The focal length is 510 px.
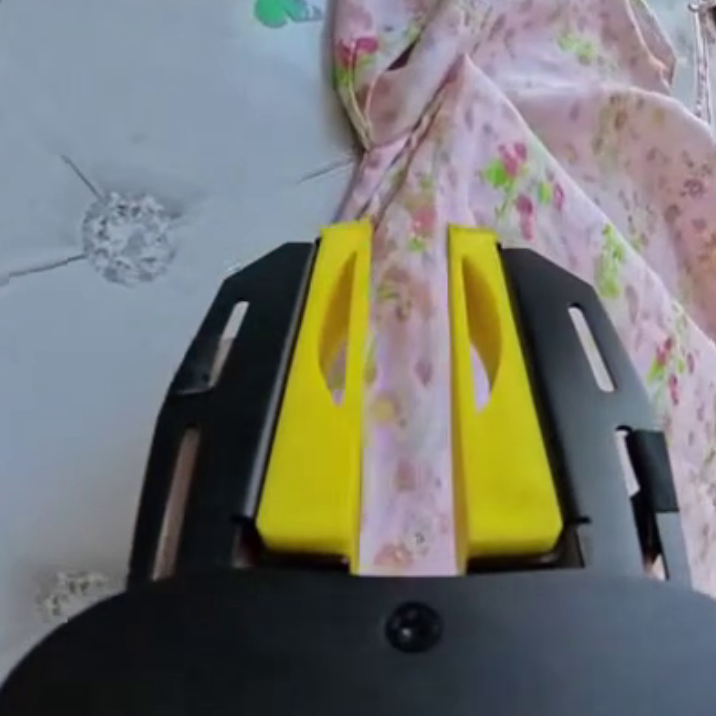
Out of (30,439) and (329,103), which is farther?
(329,103)

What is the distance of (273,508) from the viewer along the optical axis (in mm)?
73

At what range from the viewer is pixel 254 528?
73 mm

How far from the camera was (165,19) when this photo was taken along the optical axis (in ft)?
0.670

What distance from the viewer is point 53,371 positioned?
195 mm

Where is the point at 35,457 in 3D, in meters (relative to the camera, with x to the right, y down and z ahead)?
(-0.131, 0.047, 0.192)

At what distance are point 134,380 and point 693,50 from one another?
0.771 metres

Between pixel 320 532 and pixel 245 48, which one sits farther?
pixel 245 48

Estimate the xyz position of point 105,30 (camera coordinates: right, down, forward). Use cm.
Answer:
(-12.4, -14.2, 19.1)

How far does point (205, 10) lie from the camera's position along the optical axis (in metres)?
0.214

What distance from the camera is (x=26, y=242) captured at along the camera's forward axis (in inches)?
7.32

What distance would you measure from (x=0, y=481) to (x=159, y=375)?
0.083 metres

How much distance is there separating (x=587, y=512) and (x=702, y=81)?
0.750 meters

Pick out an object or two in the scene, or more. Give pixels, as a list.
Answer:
- pink floral skirt (567,141)

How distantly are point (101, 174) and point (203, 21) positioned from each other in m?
0.095

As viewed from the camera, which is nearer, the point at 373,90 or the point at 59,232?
the point at 59,232

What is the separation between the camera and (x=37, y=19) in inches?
6.85

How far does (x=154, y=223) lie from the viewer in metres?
0.213
